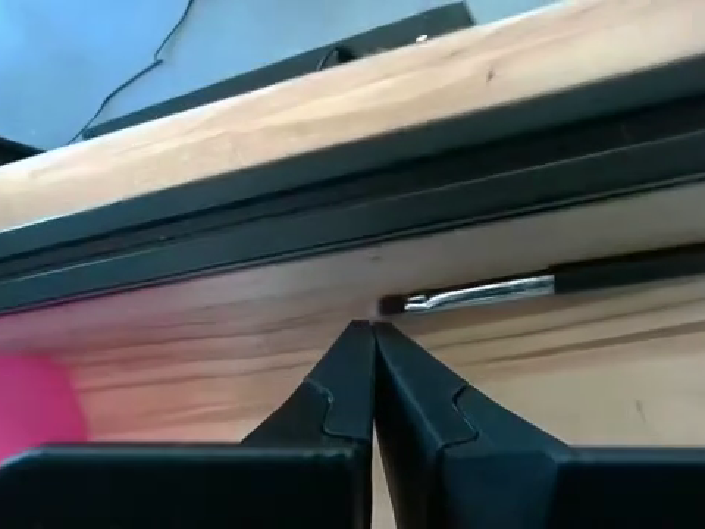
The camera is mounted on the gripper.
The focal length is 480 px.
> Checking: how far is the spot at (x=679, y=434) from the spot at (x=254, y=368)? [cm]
Roughly 8.9 cm in a straight line.
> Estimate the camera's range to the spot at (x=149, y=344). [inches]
I'd say 4.7 in.
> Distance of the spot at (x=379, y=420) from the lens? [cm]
Estimated at 8.8 cm.
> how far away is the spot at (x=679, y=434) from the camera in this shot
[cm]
9.5 cm, roughly.
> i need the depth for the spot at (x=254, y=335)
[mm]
About 114 mm.
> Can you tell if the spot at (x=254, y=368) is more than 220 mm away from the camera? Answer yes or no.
No
